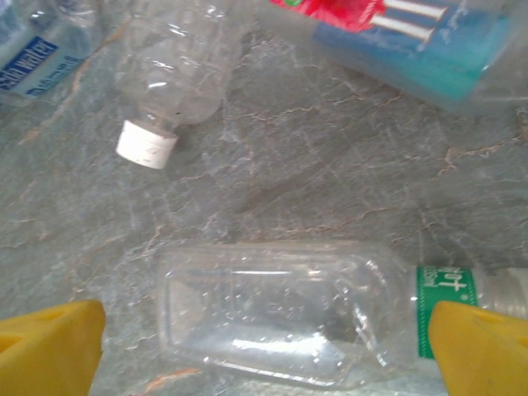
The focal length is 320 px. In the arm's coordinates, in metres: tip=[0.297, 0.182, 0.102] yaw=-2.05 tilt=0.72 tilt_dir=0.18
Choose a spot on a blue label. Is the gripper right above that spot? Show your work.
Blue label: pixel (39, 49)
Going straight down, the gripper lands at: (346, 276)
Offset right in the image ≈ -0.223 m
Offset up in the image ≈ 0.164 m
Image right, in the arm's axes = (cos(yaw), sin(yaw)) = (cos(-2.05), sin(-2.05)) = (-0.461, -0.887)
Image up, in the arm's axes = (-sin(yaw), cos(yaw)) = (0.887, -0.461)
Move = offset right × image right + offset up × image up = -0.223 × (-0.461, -0.887) + 0.164 × (0.887, -0.461) = (0.248, 0.122) m
New position = tip + move = (0.297, 0.182) + (0.248, 0.122) = (0.545, 0.304) m
Distance to move = √(0.248² + 0.122²) = 0.276 m
Lined up (within 0.02 m)? 0.276 ≥ 0.02, so no
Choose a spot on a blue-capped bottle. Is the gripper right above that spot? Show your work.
Blue-capped bottle: pixel (48, 36)
Going straight down, the gripper lands at: (346, 276)
Offset right in the image ≈ -0.207 m
Offset up in the image ≈ 0.169 m
Image right, in the arm's axes = (cos(yaw), sin(yaw)) = (cos(-2.05), sin(-2.05)) = (-0.461, -0.887)
Image up, in the arm's axes = (-sin(yaw), cos(yaw)) = (0.887, -0.461)
Move = offset right × image right + offset up × image up = -0.207 × (-0.461, -0.887) + 0.169 × (0.887, -0.461) = (0.245, 0.106) m
New position = tip + move = (0.297, 0.182) + (0.245, 0.106) = (0.542, 0.288) m
Distance to move = √(0.245² + 0.106²) = 0.267 m
Lined up (within 0.02 m)? 0.267 ≥ 0.02, so no
